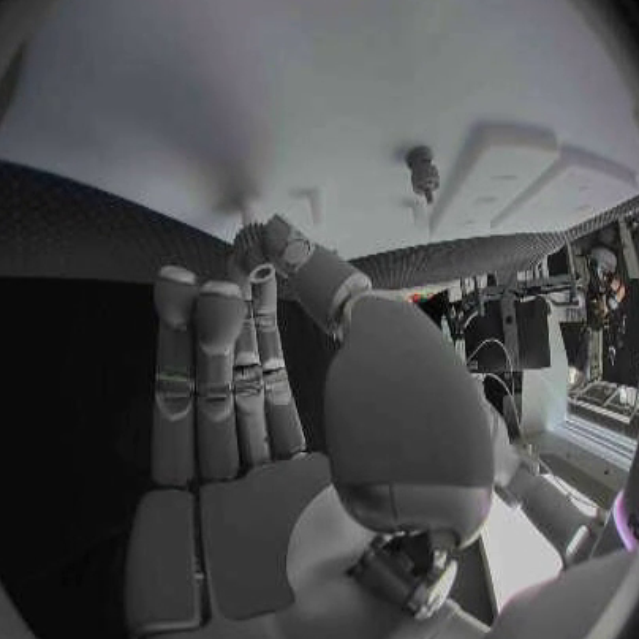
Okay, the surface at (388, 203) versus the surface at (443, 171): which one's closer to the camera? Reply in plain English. I'd say the surface at (443, 171).
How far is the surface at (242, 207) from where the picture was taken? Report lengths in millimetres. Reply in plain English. Roughly 113 millimetres.
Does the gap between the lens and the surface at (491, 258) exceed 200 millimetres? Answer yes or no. yes
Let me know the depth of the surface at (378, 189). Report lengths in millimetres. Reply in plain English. Around 119 millimetres.
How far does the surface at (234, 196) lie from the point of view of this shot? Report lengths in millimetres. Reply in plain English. Its depth is about 102 millimetres.
